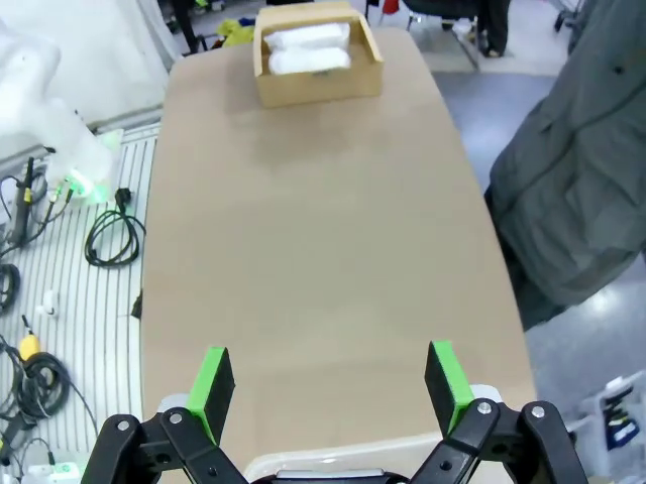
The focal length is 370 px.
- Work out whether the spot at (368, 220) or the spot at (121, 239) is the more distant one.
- the spot at (121, 239)
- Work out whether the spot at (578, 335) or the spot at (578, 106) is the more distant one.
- the spot at (578, 335)
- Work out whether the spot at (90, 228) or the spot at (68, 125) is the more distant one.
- the spot at (90, 228)
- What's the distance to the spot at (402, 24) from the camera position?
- about 2157mm
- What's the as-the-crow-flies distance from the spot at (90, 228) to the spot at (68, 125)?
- about 257mm
